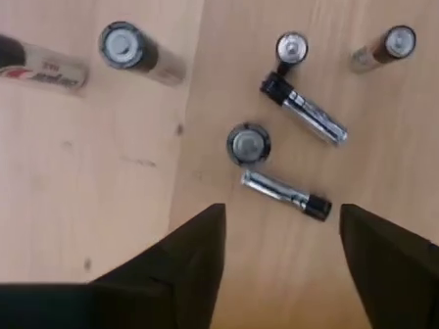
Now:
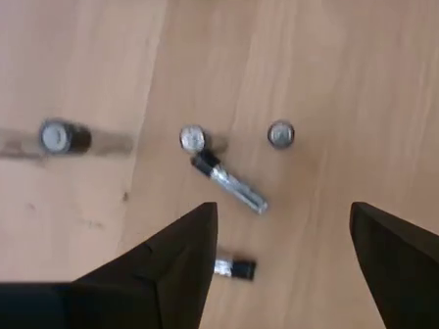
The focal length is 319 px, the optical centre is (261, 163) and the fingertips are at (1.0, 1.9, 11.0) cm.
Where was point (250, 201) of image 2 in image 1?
[328, 131]
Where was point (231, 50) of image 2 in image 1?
out of view
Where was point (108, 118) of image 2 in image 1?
[159, 31]
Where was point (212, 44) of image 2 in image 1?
out of view
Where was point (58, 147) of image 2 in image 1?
[125, 58]
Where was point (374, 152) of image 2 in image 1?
out of view
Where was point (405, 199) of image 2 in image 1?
out of view
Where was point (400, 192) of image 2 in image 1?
out of view
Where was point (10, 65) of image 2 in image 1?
out of view
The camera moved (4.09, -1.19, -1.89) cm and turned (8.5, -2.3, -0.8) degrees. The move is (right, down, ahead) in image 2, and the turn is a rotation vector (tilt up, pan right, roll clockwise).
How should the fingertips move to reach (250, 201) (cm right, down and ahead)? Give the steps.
Same point in image 1: (328, 131)
Lens distortion: small
Corrected for the turn = (328, 131) rotated by (-8.5, 2.3, 0.8) degrees = (341, 179)
Shift in x = 341 - 250 = 91 px
Pixels from centre = 341 - 261 = 80 px
Depth = (focal length × move right - pixels from centre × move ahead) / shift = (319 × 4.09 - 80 × (-1.89)) / 91 = (1304.71 - (-151.2)) / 91 = 1455.91 / 91 = 16.0 cm
Right of the camera = (x - centre x) × depth / focal length = (250 - 261) × 16.0 / 319 = -0.6 cm
Down from the camera = (y - centre y) × depth / focal length = (201 - 163) × 16.0 / 319 = 1.9 cm
Offset = (right, down, depth) - fingertips = (-0.6, 1.9, 16.0) - (1.0, 1.9, 11.0) = (-1.6, 0.0, 5.0) cm
Between the fingers? no
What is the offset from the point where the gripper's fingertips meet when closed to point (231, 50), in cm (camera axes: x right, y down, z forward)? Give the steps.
Same point in image 1: out of view, so can't triangulate
Depth by eye ≈ 16.5 cm
Right of the camera = (x - centre x) × depth / focal length = (231 - 261) × 16.5 / 319 = -1.6 cm
Down from the camera = (y - centre y) × depth / focal length = (50 - 163) × 16.5 / 319 = -5.8 cm
Offset = (right, down, depth) - fingertips = (-1.6, -5.8, 16.5) - (1.0, 1.9, 11.0) = (-2.6, -7.7, 5.5) cm
Between the fingers? no
